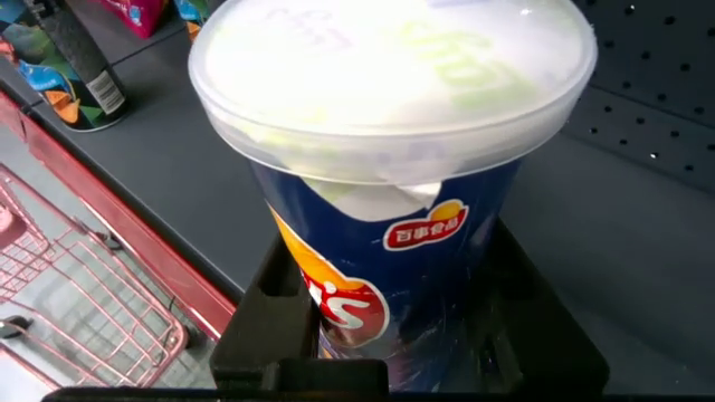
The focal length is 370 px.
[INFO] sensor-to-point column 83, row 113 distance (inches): 13
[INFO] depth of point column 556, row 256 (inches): 10
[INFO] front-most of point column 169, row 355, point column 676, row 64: point column 676, row 64
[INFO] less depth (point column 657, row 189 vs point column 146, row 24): point column 657, row 189
